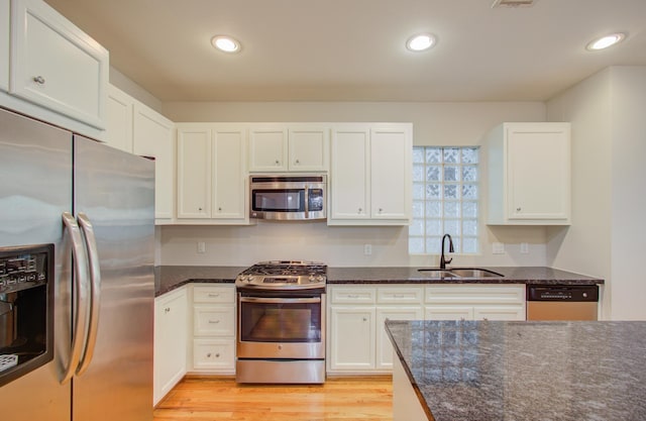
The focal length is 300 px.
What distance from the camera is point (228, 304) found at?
8.23 ft

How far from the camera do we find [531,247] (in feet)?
10.2

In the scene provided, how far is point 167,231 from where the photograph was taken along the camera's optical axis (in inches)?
123

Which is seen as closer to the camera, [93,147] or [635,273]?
[93,147]

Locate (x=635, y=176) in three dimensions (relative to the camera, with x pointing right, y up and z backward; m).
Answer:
(2.49, 0.27, -2.38)

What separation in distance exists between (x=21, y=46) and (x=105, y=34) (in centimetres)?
107

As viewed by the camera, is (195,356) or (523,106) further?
(523,106)

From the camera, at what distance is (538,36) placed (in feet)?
6.64

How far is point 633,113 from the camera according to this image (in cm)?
239

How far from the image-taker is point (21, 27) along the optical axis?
113 cm

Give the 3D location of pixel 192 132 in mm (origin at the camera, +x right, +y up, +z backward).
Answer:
(-1221, 726, -2787)

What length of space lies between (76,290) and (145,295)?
1.67 feet

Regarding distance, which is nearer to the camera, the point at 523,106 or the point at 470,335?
the point at 470,335

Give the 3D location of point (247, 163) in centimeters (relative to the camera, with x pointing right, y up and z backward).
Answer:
(-70, 44, -279)

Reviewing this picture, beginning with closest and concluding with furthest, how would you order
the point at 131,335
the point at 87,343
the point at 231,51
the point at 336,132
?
the point at 87,343, the point at 131,335, the point at 231,51, the point at 336,132

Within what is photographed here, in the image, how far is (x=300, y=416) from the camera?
209 centimetres

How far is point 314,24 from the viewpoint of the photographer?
6.21ft

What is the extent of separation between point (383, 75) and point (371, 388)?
260 centimetres

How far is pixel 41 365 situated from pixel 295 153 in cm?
218

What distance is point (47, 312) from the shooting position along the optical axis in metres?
1.01

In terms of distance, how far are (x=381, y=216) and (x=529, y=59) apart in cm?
168

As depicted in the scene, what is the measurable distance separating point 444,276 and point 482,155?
135 centimetres

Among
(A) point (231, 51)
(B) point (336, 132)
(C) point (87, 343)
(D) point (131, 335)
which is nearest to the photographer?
(C) point (87, 343)
